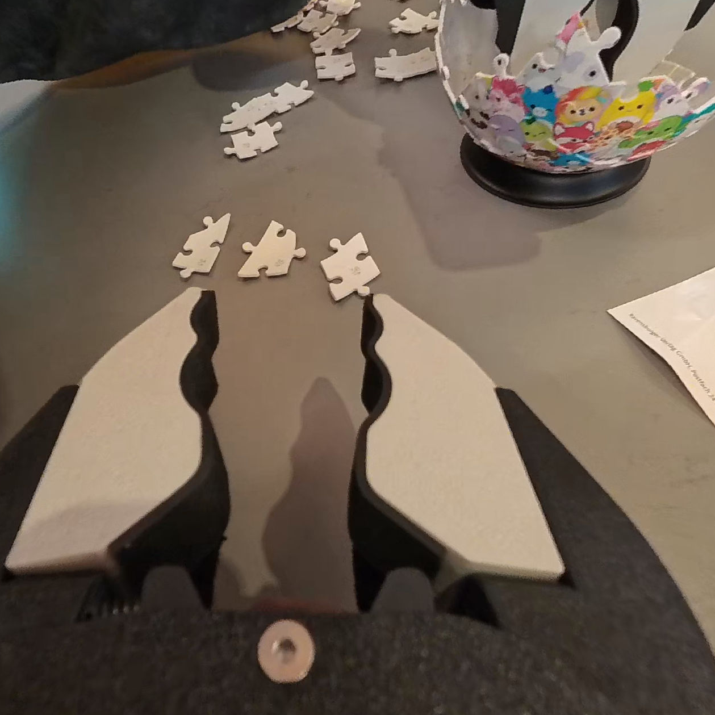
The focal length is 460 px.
In this picture, how far from the camera is the spot at pixel (667, 419) in mm?
=> 186
For the spot at pixel (97, 59) and the spot at pixel (594, 97), whose distance to the camera is larger?
=> spot at pixel (97, 59)
Is it the case that the spot at pixel (133, 557) lies farther from the camera than the spot at pixel (473, 104)? True or false?
=> false
Which is farther away in this picture, the spot at pixel (556, 611) or the spot at pixel (393, 276)?
=> spot at pixel (393, 276)
How far is the spot at pixel (473, 104) to the spot at pixel (393, 276) in mm?
=> 81
